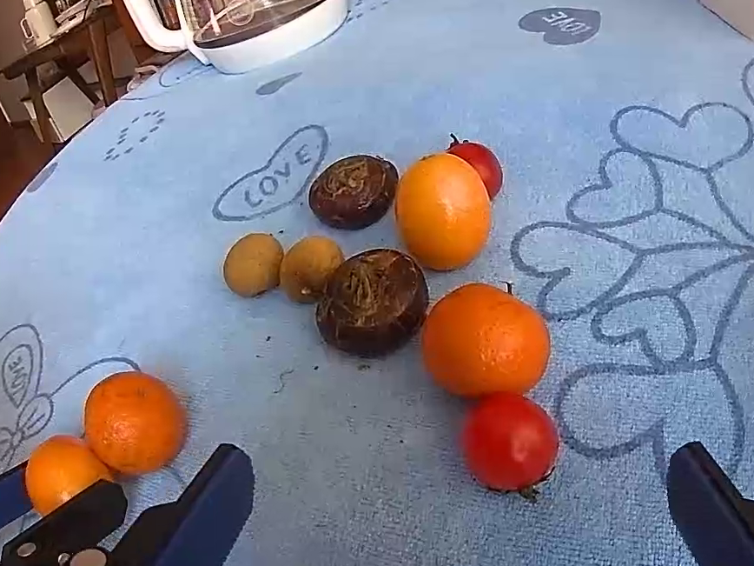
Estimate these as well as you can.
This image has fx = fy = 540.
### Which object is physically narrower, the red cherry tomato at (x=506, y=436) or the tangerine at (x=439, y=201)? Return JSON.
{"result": "red cherry tomato"}

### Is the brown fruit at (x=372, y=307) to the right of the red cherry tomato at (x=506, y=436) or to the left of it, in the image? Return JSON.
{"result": "left"}

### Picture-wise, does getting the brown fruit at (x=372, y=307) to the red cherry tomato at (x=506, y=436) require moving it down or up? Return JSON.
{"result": "down"}

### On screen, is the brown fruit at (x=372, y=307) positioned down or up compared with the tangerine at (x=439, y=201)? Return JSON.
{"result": "down"}

